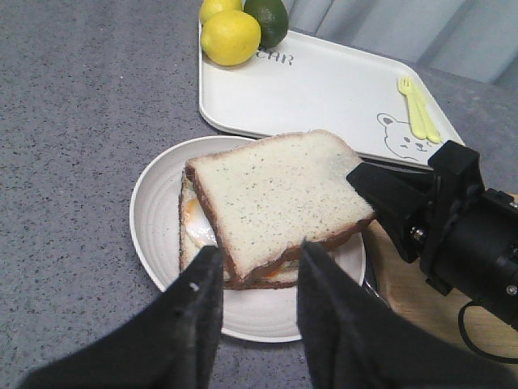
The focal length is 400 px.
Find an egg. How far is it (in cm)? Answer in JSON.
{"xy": [198, 228], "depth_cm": 30.1}
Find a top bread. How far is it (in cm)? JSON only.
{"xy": [276, 192], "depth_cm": 30.2}
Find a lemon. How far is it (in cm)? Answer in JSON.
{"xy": [231, 34], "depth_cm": 46.9}
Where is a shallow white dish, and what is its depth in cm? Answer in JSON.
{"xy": [260, 315], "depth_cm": 29.4}
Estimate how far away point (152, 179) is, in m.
0.33
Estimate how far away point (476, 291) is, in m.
0.24
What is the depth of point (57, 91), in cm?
38.6
